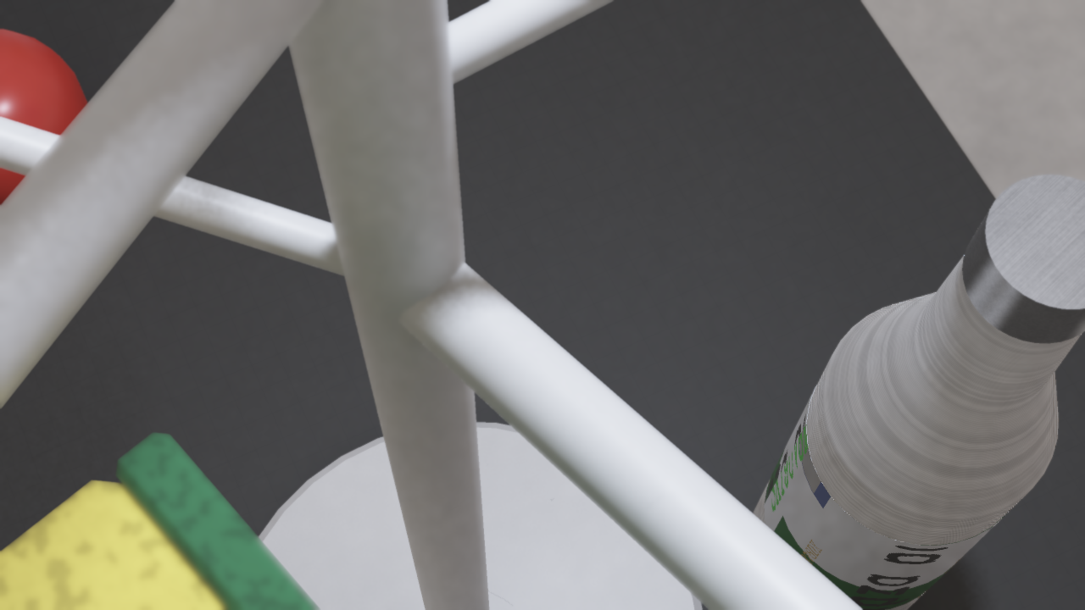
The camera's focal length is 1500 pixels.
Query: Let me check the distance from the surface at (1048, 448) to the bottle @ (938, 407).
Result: 4.4 centimeters
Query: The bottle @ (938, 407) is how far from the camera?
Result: 34.4 centimeters
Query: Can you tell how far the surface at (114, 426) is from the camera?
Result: 52.1 centimeters
